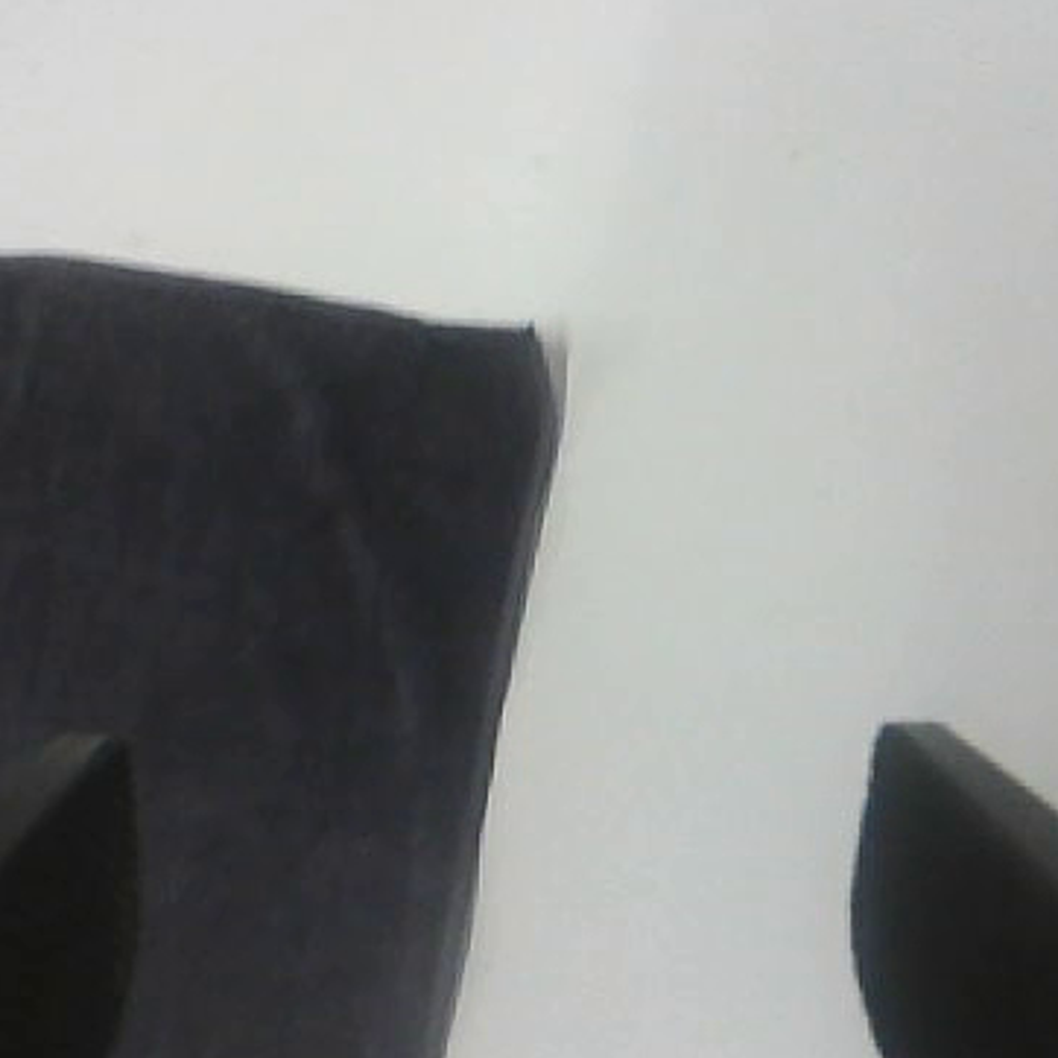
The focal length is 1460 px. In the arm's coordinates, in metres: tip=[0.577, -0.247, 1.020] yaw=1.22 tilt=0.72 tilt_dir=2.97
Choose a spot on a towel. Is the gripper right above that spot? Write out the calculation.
Towel: at (112, 623)
Where the gripper would land: (636, 936)
Error right in the image: about -0.156 m
Error up in the image: about 0.093 m
Image right, in the arm's axes = (cos(yaw), sin(yaw)) = (cos(1.22), sin(1.22)) = (0.344, 0.939)
Image up, in the arm's axes = (-sin(yaw), cos(yaw)) = (-0.939, 0.344)
Move = error right * image right + error up * image up = -0.156 * (0.344, 0.939) + 0.093 * (-0.939, 0.344) = (-0.141, -0.114) m
New position = tip + move = (0.577, -0.247) + (-0.141, -0.114) = (0.436, -0.361) m
Distance to move = sqrt((-0.141)^2 + (-0.114)^2) = 0.181 m
Lined up (within 0.02 m)? 0.181 >= 0.02, so no
